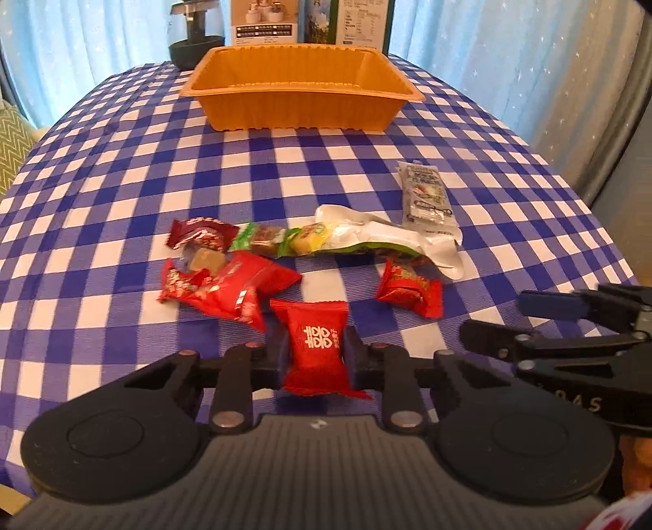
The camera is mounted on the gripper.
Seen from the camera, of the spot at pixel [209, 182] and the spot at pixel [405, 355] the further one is the spot at pixel [209, 182].
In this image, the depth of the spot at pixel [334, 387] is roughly 13.0 centimeters.
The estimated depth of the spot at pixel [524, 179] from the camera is 32.3 centimeters.
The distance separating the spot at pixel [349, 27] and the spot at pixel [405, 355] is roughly 55.5 centimeters.
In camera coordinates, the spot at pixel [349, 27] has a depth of 42.7 centimeters.
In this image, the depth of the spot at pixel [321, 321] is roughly 14.5 centimeters.
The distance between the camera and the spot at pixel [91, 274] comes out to 19.3 centimeters.
